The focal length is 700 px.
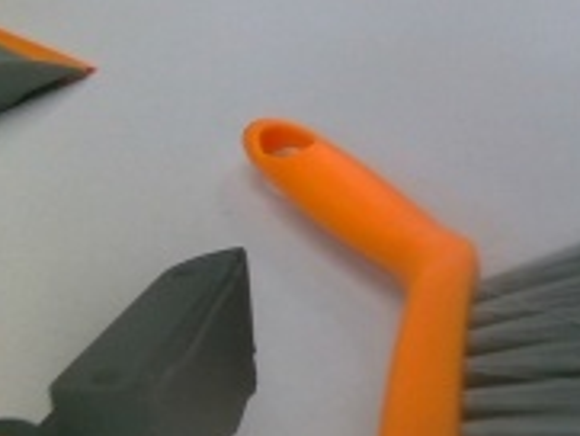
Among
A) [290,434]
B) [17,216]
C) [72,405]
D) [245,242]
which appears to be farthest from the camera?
[17,216]

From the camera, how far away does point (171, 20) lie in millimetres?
383

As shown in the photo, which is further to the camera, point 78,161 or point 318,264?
point 78,161

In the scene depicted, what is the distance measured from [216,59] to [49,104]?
7.3 cm

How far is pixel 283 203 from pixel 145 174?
0.194 ft

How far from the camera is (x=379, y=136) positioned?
24.8cm

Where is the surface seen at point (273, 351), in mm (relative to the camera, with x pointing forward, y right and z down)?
(178, -3, 33)

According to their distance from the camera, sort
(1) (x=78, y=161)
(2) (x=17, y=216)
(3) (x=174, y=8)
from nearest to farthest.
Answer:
(2) (x=17, y=216)
(1) (x=78, y=161)
(3) (x=174, y=8)

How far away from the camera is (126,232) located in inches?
9.25

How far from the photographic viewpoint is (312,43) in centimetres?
32.4

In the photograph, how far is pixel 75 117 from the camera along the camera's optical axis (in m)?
0.311

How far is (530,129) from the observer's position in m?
0.231

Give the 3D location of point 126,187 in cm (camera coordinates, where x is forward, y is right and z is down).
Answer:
(25.7, -5.4, -1.0)

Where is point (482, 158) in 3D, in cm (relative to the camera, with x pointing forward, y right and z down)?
(22.3, 6.3, -2.0)

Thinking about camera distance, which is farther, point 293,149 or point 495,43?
point 495,43

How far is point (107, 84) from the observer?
0.331 meters

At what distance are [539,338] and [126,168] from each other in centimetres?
16.6

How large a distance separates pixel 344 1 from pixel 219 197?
0.164 m

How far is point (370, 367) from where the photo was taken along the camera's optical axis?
0.542ft

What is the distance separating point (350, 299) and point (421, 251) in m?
0.023

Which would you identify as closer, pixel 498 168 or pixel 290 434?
pixel 290 434

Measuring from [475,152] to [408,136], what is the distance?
27 millimetres

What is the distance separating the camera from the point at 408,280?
0.181 m
